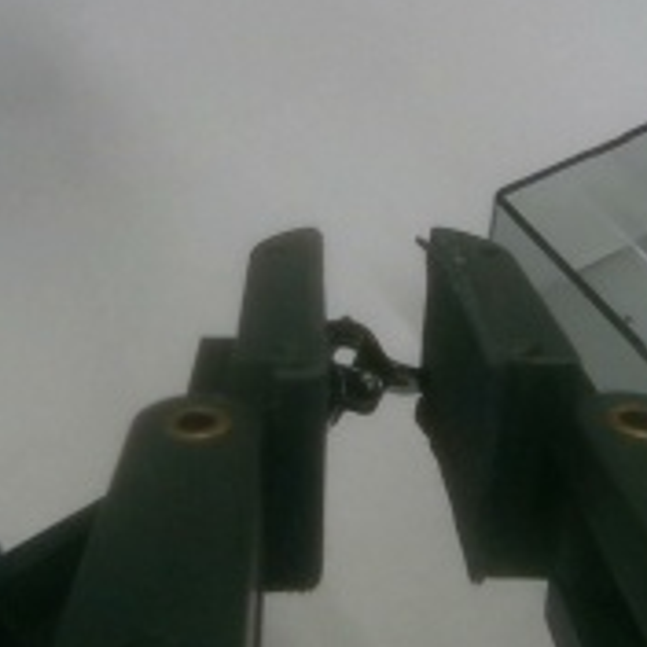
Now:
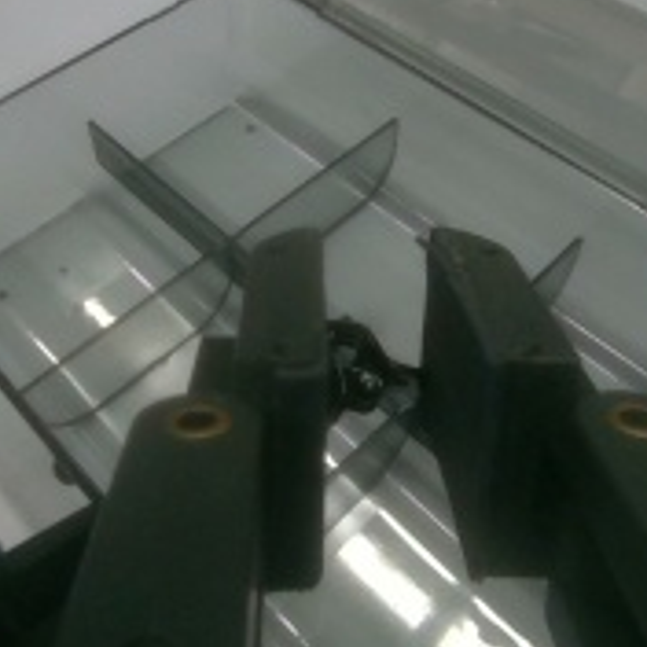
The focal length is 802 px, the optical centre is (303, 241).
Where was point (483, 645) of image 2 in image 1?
out of view
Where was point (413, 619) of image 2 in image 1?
out of view
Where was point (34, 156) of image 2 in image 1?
[636, 188]
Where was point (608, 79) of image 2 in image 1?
out of view
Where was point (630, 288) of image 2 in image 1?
out of view
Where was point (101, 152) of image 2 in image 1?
out of view
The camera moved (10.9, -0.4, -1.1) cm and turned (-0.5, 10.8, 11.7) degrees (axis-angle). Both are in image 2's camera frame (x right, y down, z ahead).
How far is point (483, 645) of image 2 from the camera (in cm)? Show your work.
Match in image 1: out of view, so can't triangulate
Estimated depth ≈ 15.7 cm
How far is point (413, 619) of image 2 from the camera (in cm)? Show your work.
Match in image 1: out of view, so can't triangulate
Estimated depth ≈ 16.0 cm
